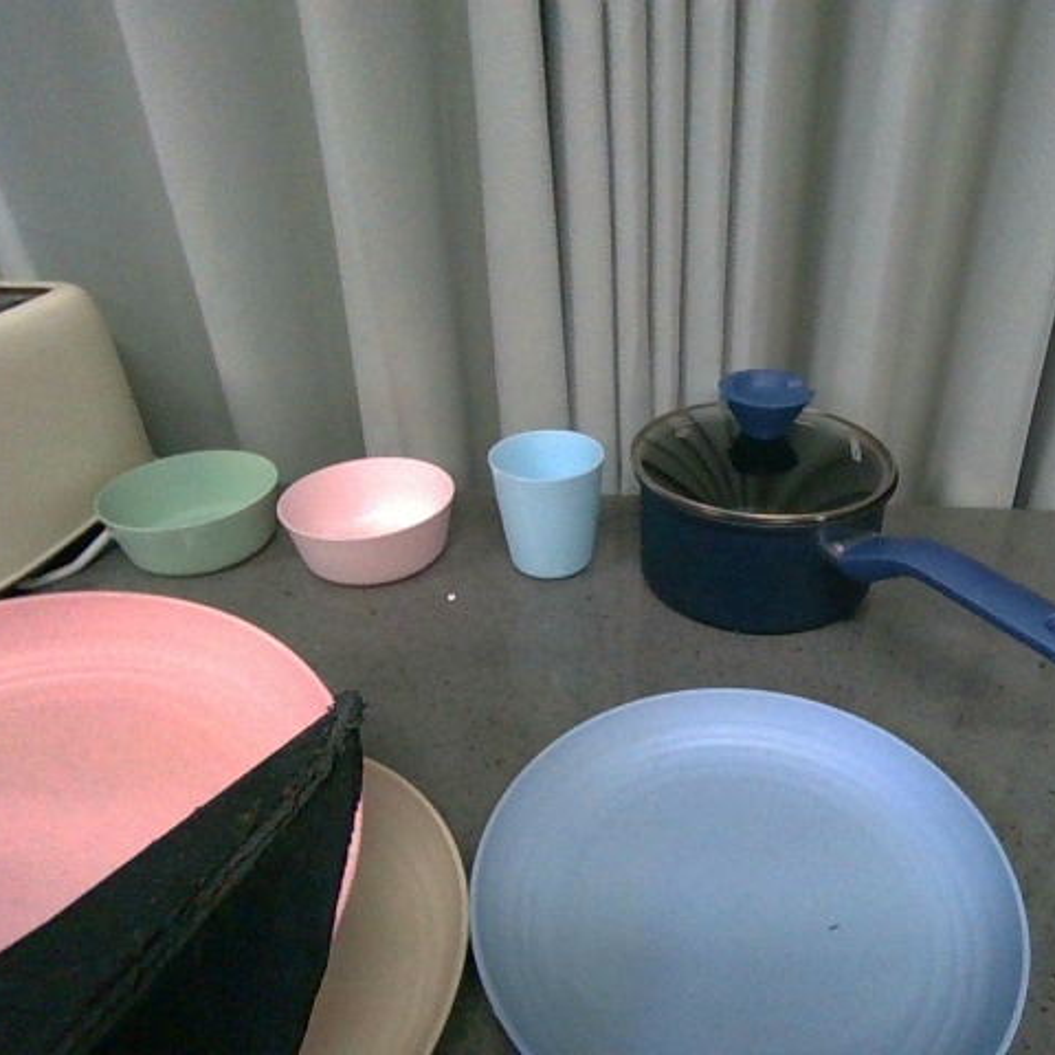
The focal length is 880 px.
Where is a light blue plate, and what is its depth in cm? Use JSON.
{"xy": [750, 878], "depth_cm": 38.2}
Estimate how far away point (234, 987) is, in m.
0.075
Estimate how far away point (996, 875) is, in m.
0.358
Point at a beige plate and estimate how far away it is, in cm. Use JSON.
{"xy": [403, 911], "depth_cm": 35.0}
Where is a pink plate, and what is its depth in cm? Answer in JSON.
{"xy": [93, 746], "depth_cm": 36.3}
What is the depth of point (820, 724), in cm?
43.8
